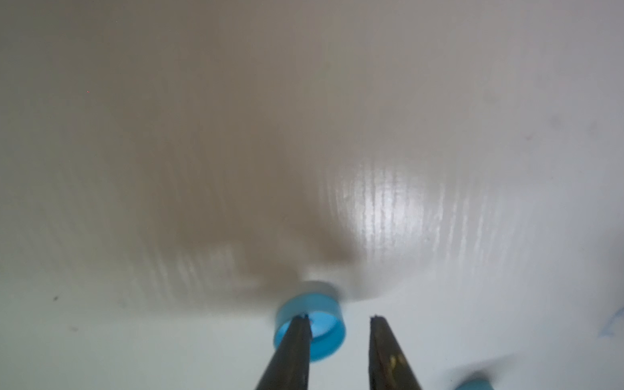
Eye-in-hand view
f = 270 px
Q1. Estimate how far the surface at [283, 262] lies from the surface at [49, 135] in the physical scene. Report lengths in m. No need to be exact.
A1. Roughly 0.07 m.

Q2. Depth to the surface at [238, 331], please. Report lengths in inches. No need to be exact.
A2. Close to 4 in.

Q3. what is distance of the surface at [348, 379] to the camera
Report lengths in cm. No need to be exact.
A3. It's 13 cm away.

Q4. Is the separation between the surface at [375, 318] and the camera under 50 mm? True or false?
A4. false

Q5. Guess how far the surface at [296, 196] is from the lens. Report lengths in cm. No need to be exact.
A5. Estimated at 8 cm.

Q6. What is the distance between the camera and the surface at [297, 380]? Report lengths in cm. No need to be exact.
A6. 8 cm.

